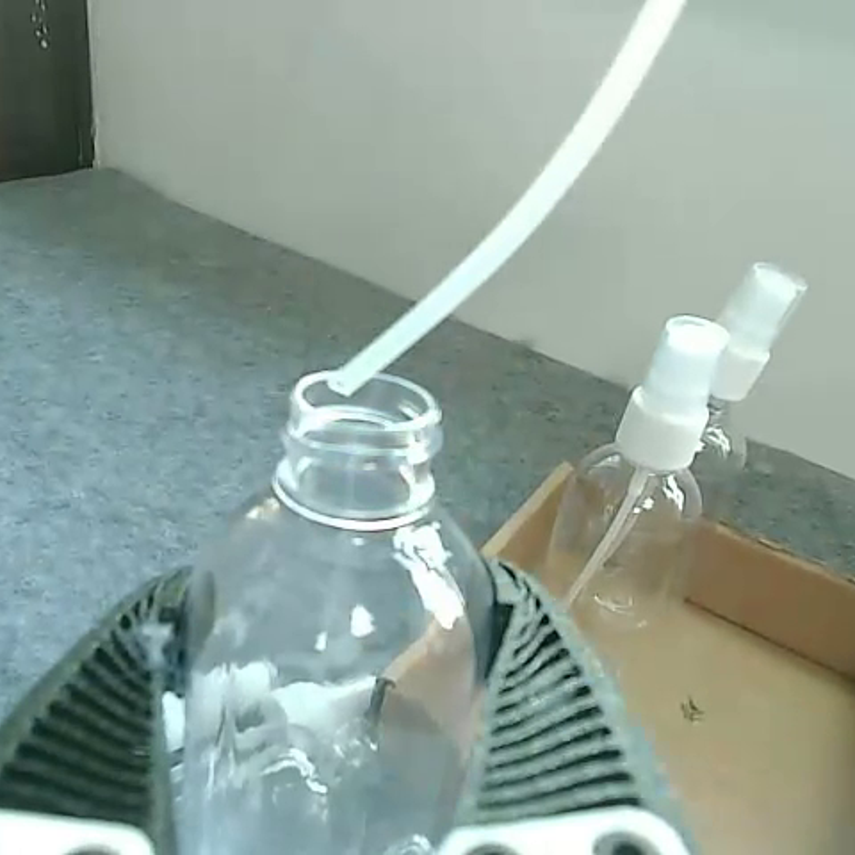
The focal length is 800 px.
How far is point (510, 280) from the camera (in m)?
0.510
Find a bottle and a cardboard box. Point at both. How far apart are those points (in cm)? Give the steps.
Bottle: at (335, 675), depth ≈ 10.5 cm
Cardboard box: at (766, 690), depth ≈ 29.7 cm
Offset across the image ≈ 16.6 cm
Depth offset = 29.7 − 10.5 = 19.2 cm
Distance = √(offset across the image² + depth offset²) = √(16.6² + 19.2²) = 25.4 cm
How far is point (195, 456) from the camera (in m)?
0.381
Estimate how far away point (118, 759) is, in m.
0.088
